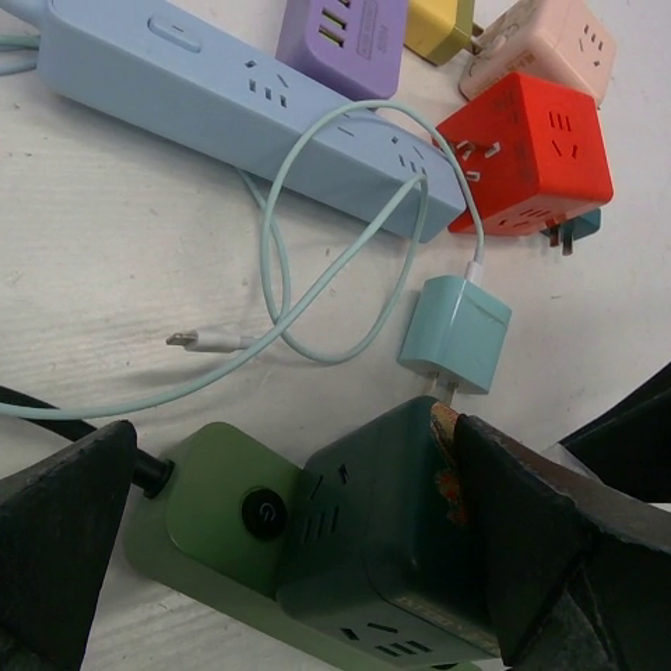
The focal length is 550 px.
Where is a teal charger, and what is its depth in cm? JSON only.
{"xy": [460, 325], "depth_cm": 23.9}
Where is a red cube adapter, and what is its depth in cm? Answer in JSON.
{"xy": [529, 146], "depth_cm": 24.2}
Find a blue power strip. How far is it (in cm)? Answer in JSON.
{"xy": [153, 66], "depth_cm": 17.3}
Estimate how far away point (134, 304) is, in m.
0.197
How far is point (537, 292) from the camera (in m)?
0.317
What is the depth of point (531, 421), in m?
0.296
